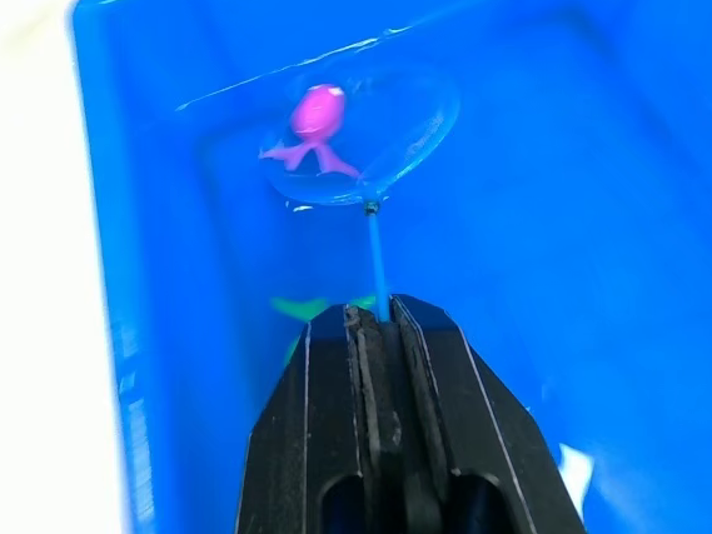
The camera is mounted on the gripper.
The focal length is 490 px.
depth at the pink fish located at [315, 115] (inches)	6.7
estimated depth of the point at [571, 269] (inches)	6.6
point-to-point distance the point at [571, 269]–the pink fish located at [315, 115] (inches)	4.0
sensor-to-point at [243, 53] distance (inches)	7.6
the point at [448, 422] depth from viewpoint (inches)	2.3
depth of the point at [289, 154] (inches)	6.7
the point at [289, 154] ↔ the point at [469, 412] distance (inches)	5.1
